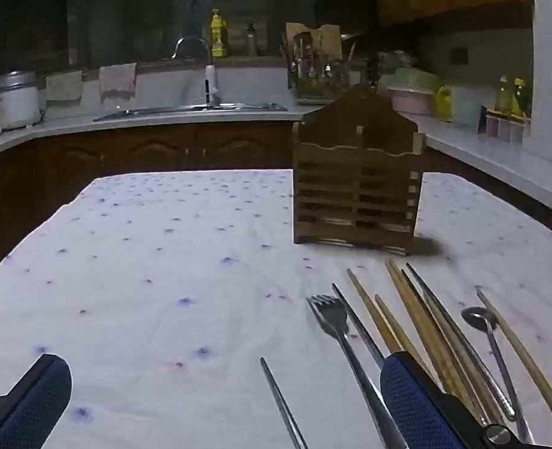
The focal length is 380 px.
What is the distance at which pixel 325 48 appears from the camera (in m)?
1.659

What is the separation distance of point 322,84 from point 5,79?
60.45 inches

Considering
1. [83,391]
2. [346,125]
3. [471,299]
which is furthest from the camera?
[346,125]

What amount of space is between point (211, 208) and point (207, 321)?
0.879ft

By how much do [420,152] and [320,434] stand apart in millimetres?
294

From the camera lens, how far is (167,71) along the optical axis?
1773 millimetres

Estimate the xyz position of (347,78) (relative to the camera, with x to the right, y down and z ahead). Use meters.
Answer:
(0.367, -0.715, 1.740)

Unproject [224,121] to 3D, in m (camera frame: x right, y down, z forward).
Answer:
(-0.188, -0.391, 1.386)

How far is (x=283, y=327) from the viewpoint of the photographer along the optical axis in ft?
0.935

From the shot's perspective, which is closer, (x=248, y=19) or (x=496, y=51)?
(x=496, y=51)

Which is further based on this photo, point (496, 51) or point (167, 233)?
point (496, 51)

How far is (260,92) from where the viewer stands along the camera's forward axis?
1849 mm

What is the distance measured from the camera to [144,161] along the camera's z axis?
140.2 cm

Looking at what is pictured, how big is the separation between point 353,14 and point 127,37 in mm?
1283

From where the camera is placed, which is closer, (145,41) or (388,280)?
(388,280)

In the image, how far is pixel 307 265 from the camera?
384mm

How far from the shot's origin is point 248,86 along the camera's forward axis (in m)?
1.835

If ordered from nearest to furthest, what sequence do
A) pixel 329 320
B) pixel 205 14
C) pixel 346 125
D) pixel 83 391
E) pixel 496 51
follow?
pixel 83 391 → pixel 329 320 → pixel 346 125 → pixel 496 51 → pixel 205 14

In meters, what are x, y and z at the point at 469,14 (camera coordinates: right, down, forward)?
(0.766, -0.798, 1.140)

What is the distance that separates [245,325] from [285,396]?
8.0 cm

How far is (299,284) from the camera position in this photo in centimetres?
34.8

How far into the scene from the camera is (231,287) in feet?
1.106

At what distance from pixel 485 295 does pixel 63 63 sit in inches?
90.57
